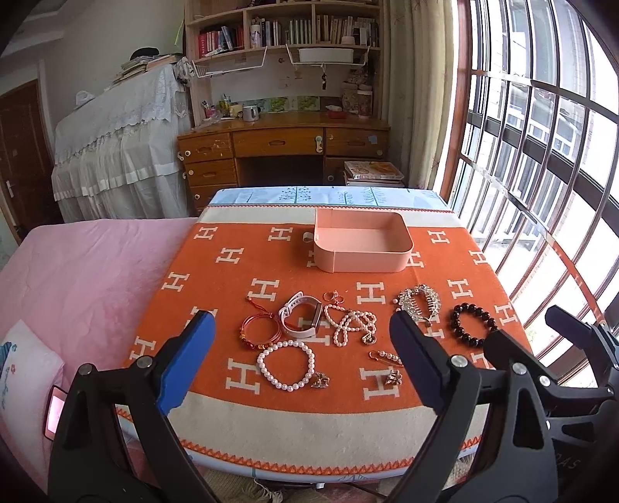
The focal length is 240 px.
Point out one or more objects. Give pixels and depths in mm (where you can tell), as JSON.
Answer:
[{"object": "pearl necklace", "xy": [352, 323]}, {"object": "black bead bracelet", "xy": [472, 325]}, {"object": "empty pink box", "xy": [362, 242], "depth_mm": 460}, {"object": "wooden desk", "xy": [286, 143], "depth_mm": 1164}, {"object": "white watch", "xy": [304, 315], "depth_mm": 337}, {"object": "red string bracelet", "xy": [261, 329]}]

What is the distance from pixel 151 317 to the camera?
0.328 metres

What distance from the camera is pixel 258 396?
242 mm

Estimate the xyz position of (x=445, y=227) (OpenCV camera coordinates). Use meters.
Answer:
(0.338, -0.036, 0.492)

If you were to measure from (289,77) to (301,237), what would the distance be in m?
1.447

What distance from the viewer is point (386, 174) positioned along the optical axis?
972mm

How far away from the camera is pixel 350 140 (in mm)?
1131

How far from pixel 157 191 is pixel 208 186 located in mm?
340

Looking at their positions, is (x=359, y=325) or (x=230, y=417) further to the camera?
(x=359, y=325)

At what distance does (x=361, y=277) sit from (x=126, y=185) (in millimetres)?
1564

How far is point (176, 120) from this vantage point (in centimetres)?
119.2

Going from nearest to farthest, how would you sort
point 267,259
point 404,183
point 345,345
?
point 345,345 → point 267,259 → point 404,183

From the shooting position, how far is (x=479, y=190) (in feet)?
2.545

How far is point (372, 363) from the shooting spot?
27.1 centimetres

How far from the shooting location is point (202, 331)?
3.94 inches

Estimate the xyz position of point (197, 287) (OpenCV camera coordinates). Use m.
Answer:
(-0.185, 0.078, 0.383)

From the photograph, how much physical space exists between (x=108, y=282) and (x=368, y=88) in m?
1.704
